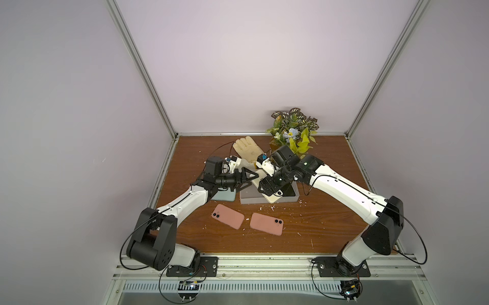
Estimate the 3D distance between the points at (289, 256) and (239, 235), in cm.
23.1
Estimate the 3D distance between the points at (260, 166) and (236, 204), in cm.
31.6
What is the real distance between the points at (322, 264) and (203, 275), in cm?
47.9
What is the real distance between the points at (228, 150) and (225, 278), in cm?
67.0
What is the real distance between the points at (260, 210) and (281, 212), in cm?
10.2
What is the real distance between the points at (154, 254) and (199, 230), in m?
0.446
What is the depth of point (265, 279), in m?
0.734
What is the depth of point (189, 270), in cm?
68.2
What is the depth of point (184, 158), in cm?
112.1
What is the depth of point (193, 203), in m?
0.561
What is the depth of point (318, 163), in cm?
54.7
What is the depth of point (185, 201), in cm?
54.1
